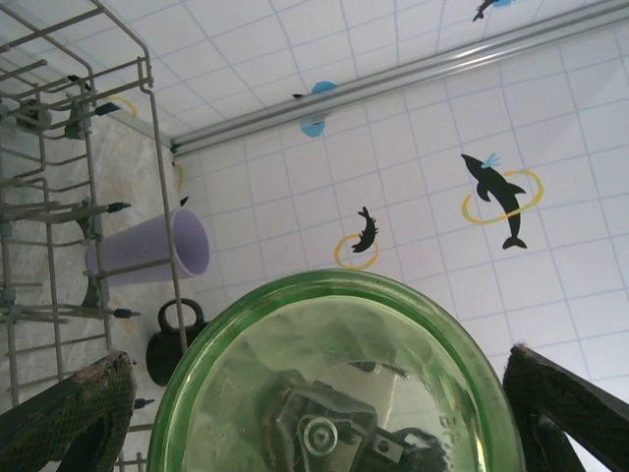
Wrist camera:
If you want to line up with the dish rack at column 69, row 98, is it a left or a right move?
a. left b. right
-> a
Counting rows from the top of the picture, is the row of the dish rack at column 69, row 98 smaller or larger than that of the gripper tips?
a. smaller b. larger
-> a
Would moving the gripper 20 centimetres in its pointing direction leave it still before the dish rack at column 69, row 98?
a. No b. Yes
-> b
